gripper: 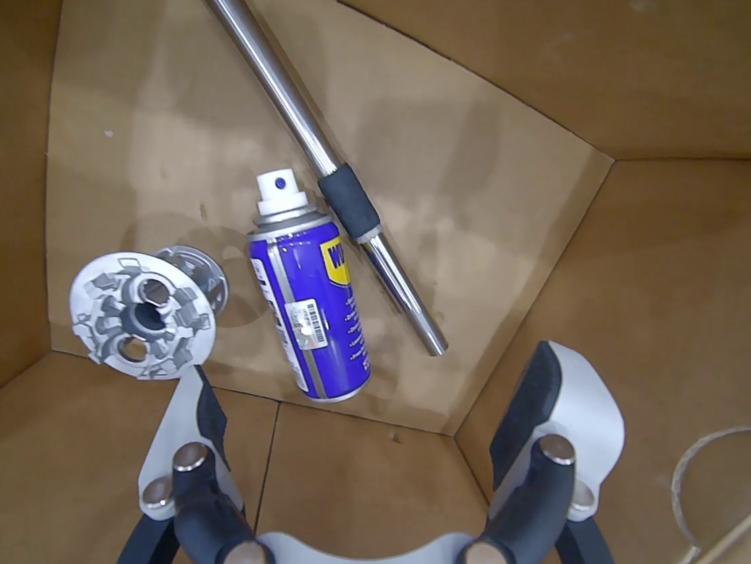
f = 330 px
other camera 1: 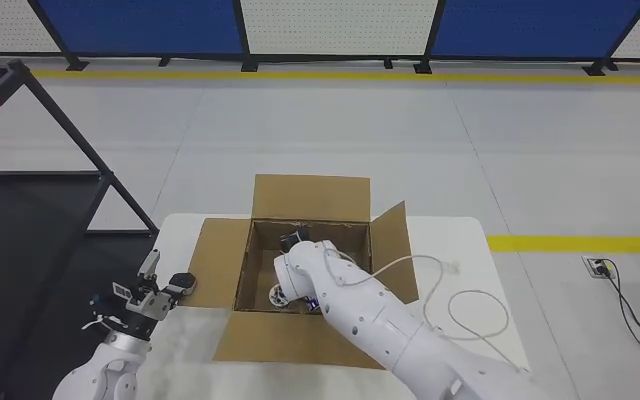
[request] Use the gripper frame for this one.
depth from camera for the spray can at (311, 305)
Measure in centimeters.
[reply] 16 cm
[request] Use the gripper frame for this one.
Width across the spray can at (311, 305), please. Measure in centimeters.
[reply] 4 cm
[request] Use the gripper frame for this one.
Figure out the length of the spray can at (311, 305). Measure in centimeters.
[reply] 12 cm
